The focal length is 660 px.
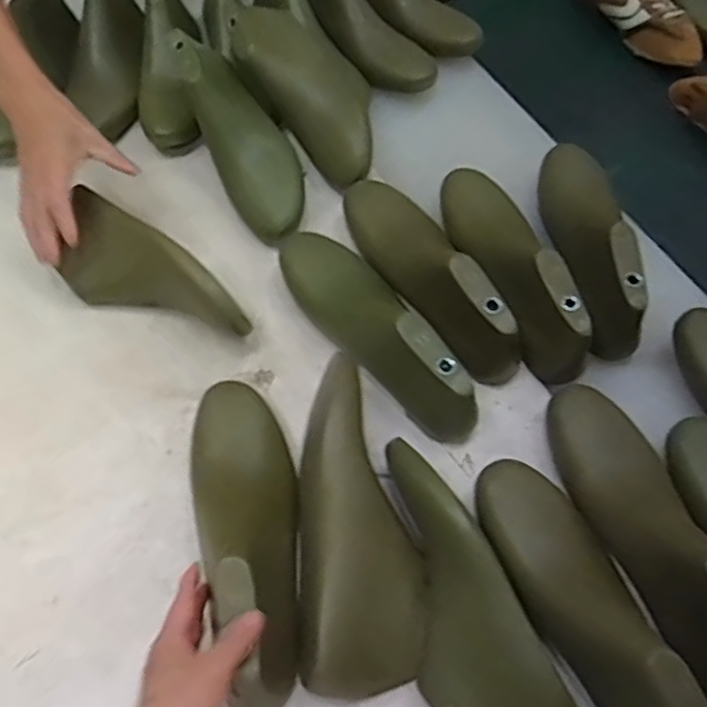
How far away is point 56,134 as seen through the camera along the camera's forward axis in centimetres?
65.9

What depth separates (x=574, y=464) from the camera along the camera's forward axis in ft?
1.88

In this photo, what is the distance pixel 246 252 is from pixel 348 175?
0.15m

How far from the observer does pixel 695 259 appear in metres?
0.78

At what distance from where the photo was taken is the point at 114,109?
831mm

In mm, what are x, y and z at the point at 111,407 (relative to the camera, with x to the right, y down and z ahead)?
(-238, 53, 647)

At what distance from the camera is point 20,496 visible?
1.969 feet

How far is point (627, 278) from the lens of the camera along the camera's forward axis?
0.62 meters

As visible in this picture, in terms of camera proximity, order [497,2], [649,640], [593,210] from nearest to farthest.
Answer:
[649,640]
[593,210]
[497,2]

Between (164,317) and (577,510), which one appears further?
(164,317)

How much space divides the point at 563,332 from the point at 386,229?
227 millimetres

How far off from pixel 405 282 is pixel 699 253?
38.2 centimetres

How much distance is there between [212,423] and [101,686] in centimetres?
22.7

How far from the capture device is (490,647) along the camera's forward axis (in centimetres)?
49.9

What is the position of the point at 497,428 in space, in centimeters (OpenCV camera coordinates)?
(13.8, 7.2, 63.2)

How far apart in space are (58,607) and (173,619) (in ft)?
0.55

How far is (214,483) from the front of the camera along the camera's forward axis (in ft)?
1.77

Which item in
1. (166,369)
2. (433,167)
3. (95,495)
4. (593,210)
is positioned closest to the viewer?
(95,495)

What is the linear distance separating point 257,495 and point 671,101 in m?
0.87

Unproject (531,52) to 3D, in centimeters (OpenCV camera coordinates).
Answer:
(27.0, -45.5, 99.5)

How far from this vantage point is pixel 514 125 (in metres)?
0.87

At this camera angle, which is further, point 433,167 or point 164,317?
point 433,167

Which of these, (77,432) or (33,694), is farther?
(77,432)
